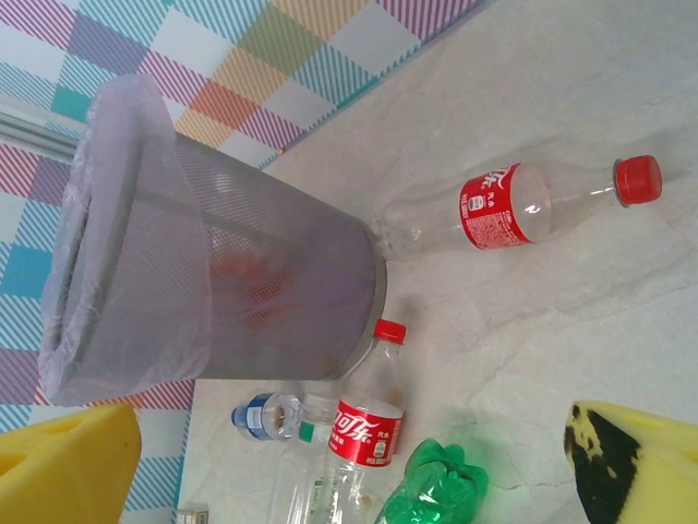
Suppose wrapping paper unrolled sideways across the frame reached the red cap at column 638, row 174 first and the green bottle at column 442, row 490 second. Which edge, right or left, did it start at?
right

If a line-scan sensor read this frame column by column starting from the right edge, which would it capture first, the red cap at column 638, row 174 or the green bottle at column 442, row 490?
the red cap

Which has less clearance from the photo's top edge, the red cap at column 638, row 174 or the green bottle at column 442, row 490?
the red cap

